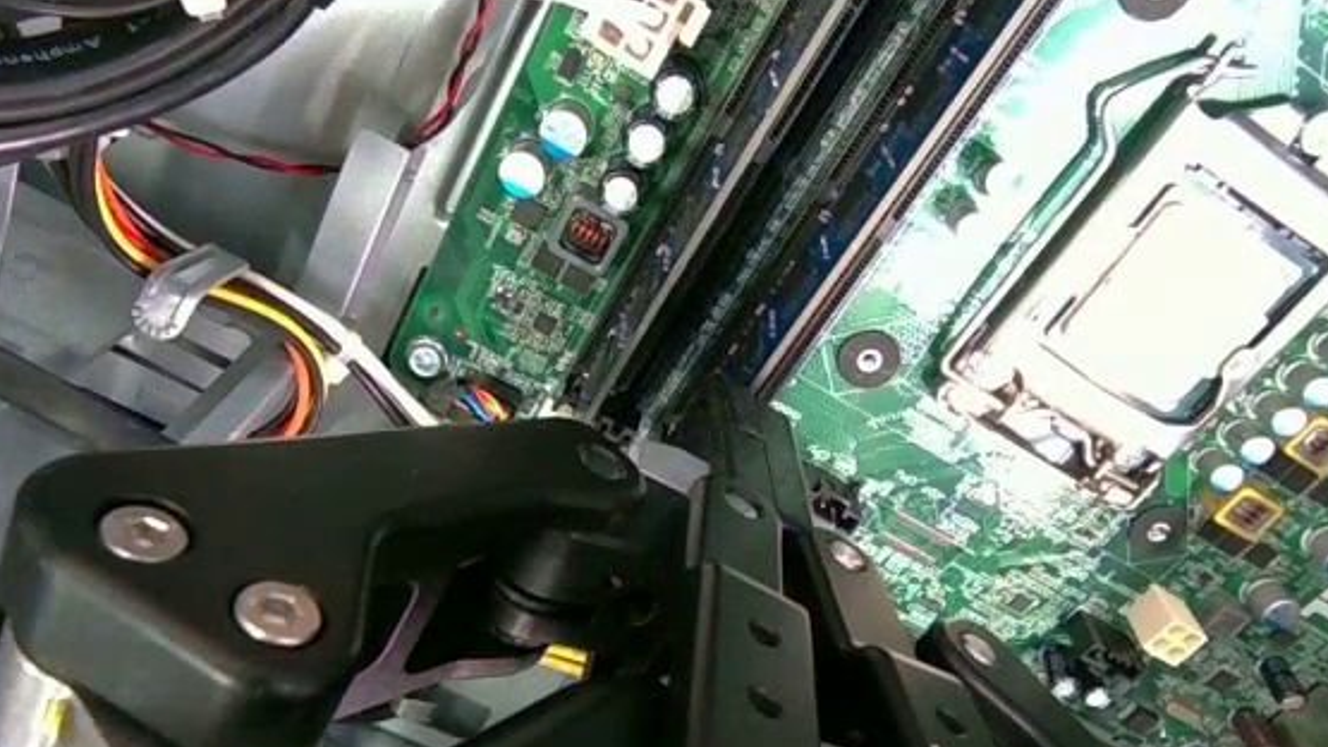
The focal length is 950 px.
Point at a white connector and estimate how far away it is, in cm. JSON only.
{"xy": [1164, 626], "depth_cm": 20.0}
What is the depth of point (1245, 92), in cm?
15.2
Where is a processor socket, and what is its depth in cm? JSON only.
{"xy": [1207, 243], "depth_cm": 16.2}
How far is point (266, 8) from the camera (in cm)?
11.2
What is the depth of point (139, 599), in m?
0.068
